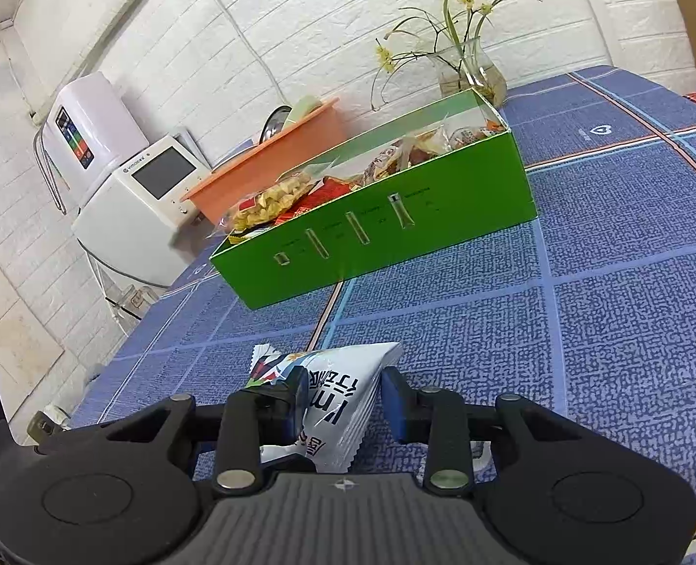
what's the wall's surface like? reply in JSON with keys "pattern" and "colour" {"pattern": "brick", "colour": "white"}
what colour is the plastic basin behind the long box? orange
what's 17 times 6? 17 times 6 is 102.
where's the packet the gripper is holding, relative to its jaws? The packet is between the two black gripper jaws.
Which has the larger distance to the camera, the white appliance located at (134,192) or the snack packet located at (339,387)? the white appliance
